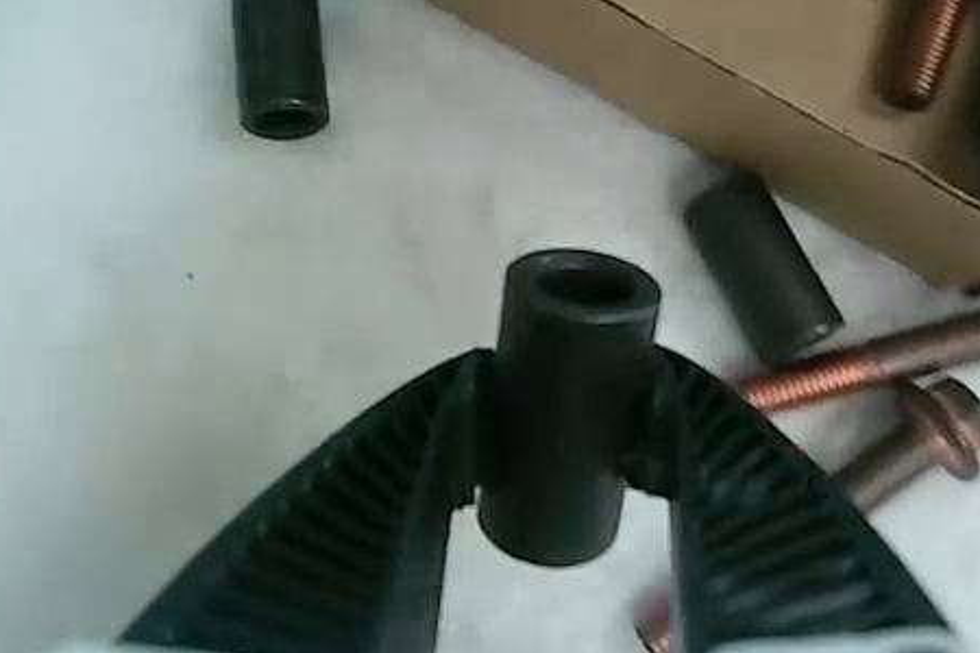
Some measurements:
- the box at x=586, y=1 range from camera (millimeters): 180
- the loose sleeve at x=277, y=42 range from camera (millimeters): 205
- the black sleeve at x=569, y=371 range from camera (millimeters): 114
